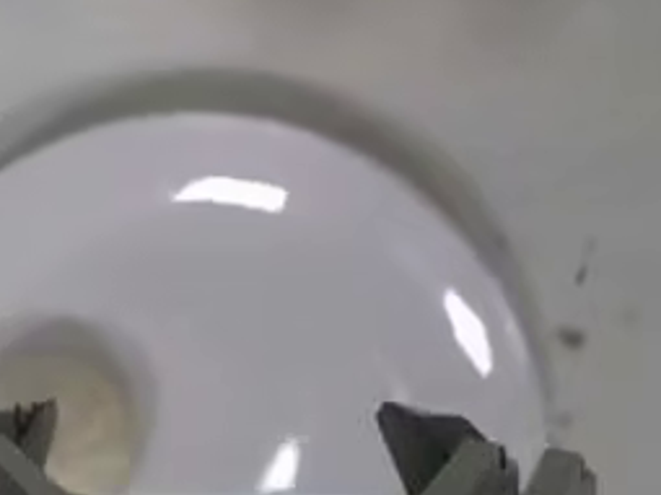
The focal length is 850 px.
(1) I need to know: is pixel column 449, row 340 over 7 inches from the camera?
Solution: yes
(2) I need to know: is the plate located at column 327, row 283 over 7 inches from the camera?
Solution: yes
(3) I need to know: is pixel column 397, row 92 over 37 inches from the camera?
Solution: no
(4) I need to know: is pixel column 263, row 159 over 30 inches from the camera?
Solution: no
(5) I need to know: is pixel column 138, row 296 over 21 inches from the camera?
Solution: no
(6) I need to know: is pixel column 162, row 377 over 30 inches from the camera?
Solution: no
